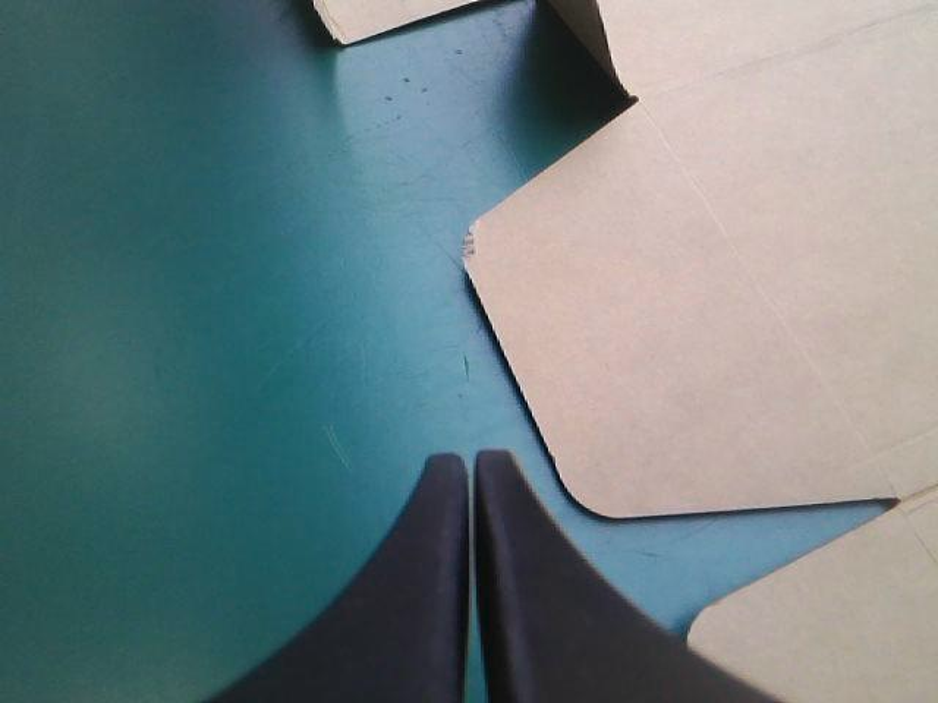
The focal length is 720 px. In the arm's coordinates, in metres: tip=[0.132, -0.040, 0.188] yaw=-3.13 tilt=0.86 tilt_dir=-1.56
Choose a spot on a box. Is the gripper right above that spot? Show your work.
Box: pixel (691, 339)
Spot straight below the gripper: (476, 602)
Gap right in the picture: about 0.082 m
Gap up in the picture: about 0.087 m
Picture right, in the arm's axes = (cos(yaw), sin(yaw)) = (cos(-3.13), sin(-3.13)) = (-1.000, -0.012)
Picture up, in the arm's axes = (-sin(yaw), cos(yaw)) = (0.012, -1.000)
Move = gap right * picture right + gap up * picture up = 0.082 * (-1.000, -0.012) + 0.087 * (0.012, -1.000) = (-0.081, -0.088) m
Target = tip + move = (0.132, -0.040) + (-0.081, -0.088) = (0.051, -0.128) m
Distance to move = sqrt((-0.081)^2 + (-0.088)^2) = 0.120 m
Lined up (within 0.02 m)? 0.120 >= 0.02, so no
